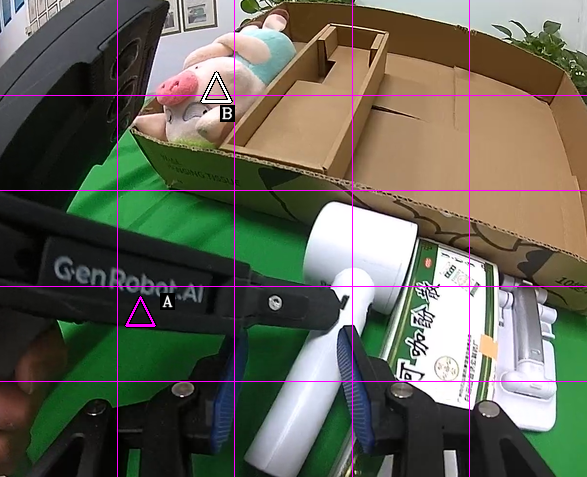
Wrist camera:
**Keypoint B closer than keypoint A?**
Nope.

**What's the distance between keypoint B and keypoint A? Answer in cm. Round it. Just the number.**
20

